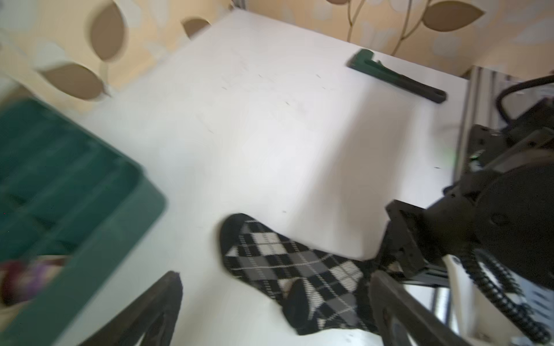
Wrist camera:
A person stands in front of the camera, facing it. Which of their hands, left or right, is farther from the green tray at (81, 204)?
left
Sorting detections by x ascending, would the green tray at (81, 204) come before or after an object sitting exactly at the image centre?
before
